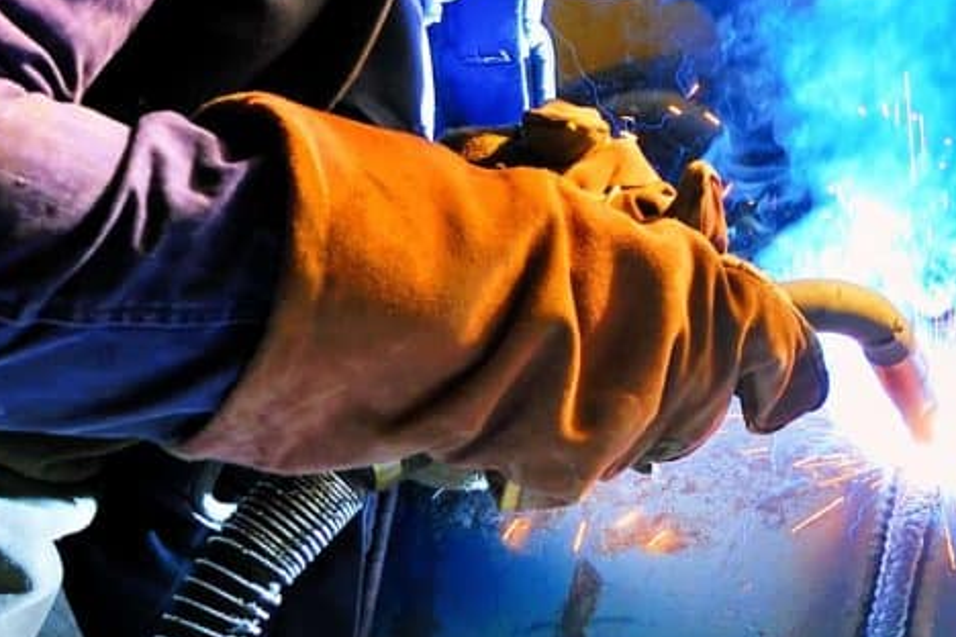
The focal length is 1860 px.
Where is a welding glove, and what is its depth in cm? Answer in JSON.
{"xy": [493, 321], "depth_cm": 82.7}
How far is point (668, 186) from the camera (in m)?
1.146
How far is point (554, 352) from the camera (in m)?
0.855
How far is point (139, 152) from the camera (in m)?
0.752
